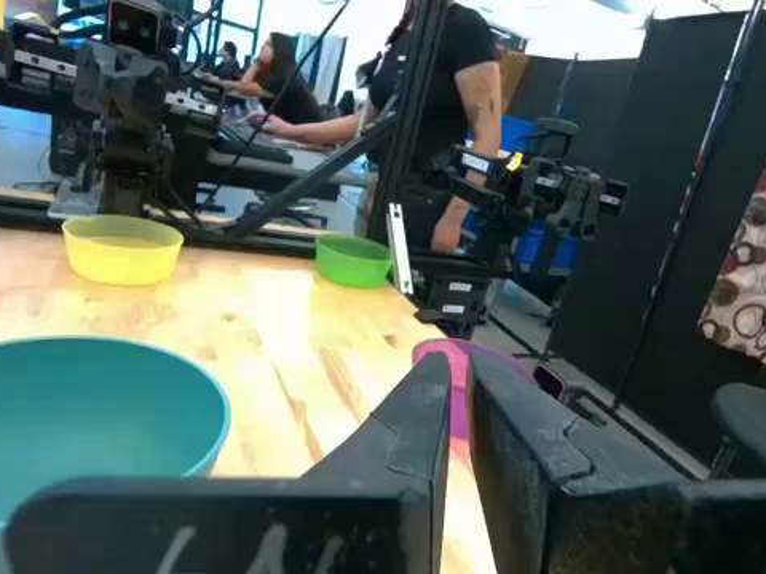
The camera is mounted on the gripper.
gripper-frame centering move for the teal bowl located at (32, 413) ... Left by 22.7 cm and down by 10.9 cm.
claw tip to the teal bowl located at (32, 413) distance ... 29.4 cm.
